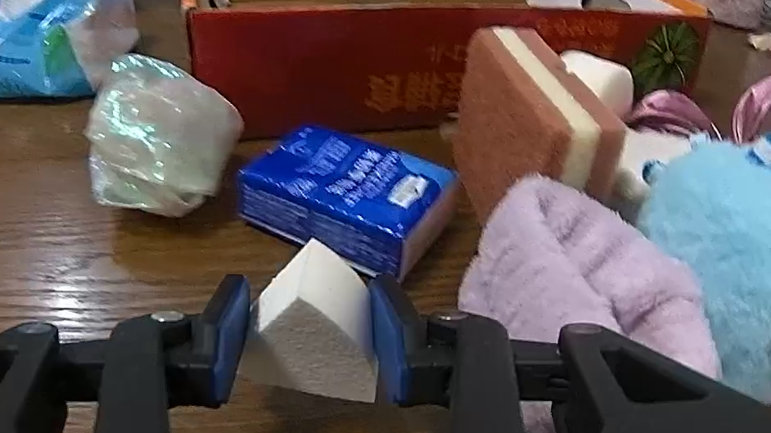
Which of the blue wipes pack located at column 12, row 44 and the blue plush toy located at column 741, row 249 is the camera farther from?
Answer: the blue wipes pack
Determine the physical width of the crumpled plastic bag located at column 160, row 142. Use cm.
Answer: roughly 6.2 centimetres
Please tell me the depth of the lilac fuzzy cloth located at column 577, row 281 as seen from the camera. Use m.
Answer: roughly 0.149 metres
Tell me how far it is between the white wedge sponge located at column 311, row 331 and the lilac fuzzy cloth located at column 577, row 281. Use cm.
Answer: roughly 7.3 centimetres
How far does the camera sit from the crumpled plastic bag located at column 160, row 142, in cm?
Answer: roughly 23.7 centimetres
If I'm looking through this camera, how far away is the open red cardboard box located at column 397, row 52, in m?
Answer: roughly 0.308 metres
